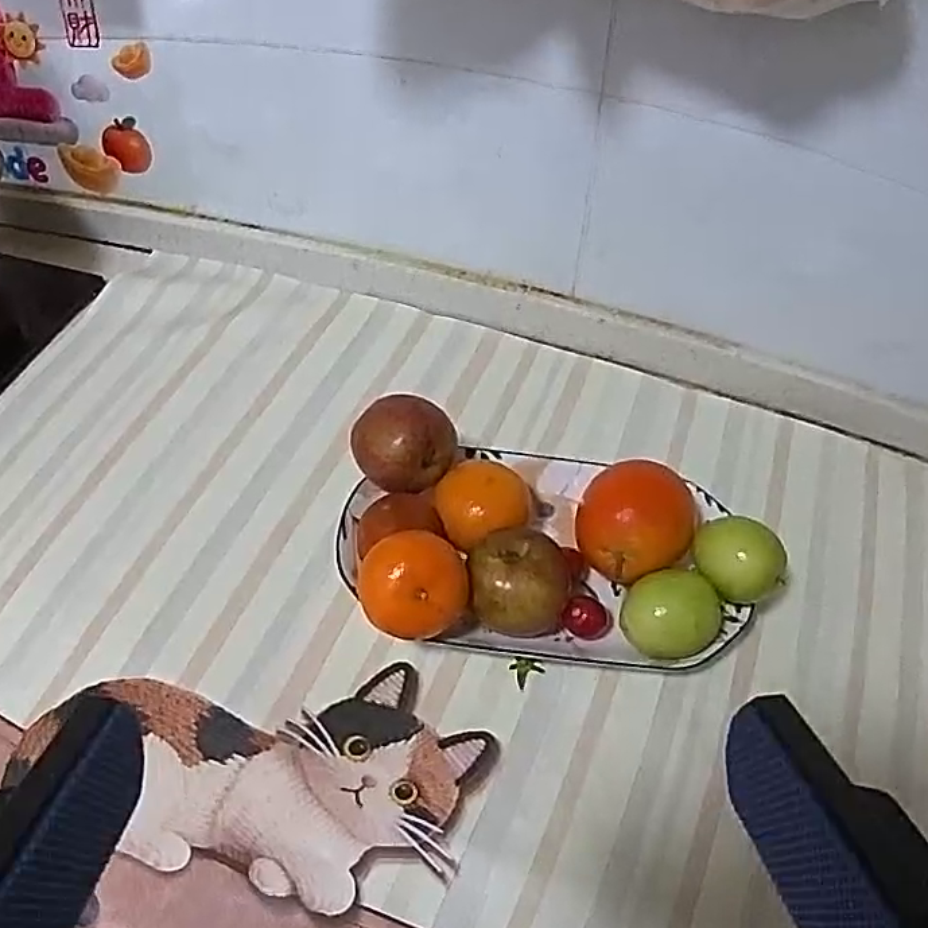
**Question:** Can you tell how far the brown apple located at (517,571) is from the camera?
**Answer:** 47.0 cm.

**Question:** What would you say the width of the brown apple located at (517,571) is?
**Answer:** 5.8 cm.

